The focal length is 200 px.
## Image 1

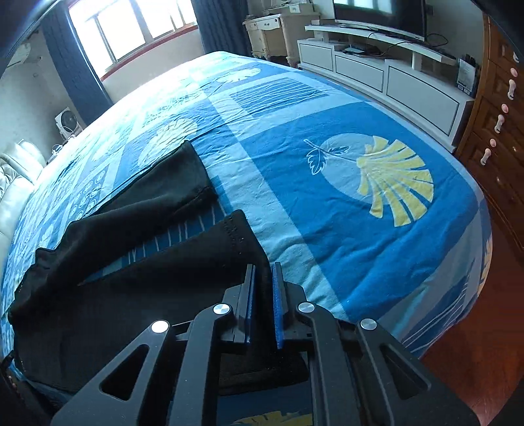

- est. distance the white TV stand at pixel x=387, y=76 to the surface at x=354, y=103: 0.999 meters
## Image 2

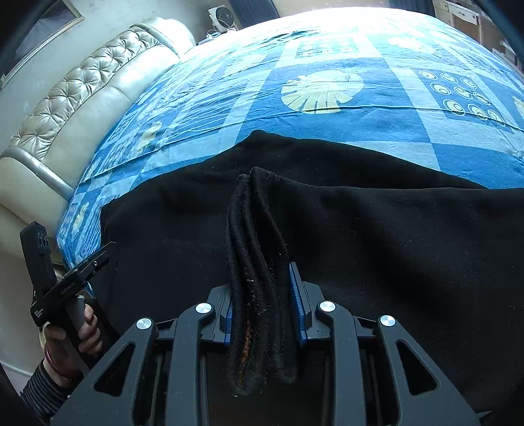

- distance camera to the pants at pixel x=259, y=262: 0.104 meters
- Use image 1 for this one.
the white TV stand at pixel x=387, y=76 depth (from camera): 0.775 meters
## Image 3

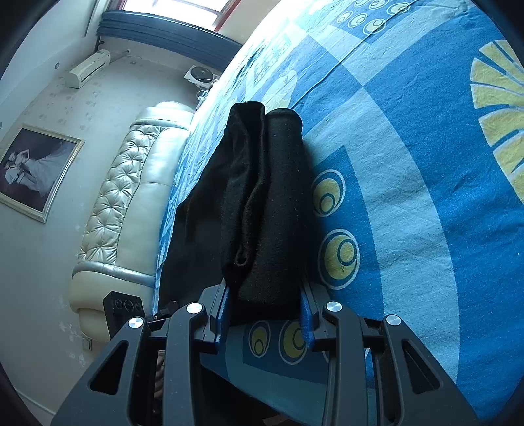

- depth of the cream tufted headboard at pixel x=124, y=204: 1.082 meters
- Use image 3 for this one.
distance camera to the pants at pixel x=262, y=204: 0.110 meters
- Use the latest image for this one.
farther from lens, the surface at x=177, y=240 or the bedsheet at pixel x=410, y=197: The surface at x=177, y=240
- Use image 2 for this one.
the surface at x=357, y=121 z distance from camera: 0.181 meters
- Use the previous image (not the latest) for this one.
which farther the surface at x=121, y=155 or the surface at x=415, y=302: The surface at x=121, y=155
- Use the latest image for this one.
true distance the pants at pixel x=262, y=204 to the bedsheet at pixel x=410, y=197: 0.081 meters
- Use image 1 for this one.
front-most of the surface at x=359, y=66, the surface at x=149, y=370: The surface at x=149, y=370
